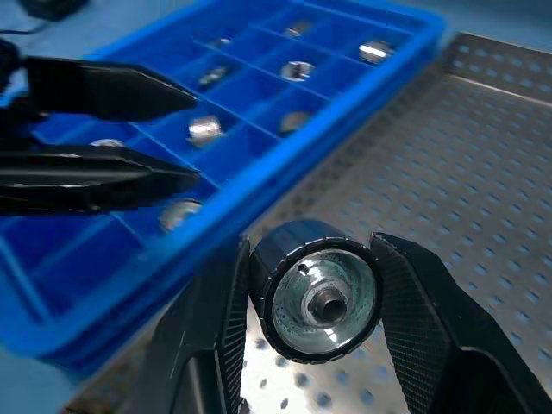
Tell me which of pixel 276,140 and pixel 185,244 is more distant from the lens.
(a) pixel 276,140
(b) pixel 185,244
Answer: a
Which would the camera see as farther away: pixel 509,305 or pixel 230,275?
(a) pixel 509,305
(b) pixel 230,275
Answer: a
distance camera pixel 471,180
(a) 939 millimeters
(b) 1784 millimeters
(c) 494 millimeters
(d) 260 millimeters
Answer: d
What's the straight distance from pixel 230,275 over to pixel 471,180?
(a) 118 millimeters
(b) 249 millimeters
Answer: b
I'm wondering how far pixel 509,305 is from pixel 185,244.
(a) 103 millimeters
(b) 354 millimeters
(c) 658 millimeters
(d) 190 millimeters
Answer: d
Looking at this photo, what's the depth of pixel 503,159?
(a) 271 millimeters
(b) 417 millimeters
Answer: a
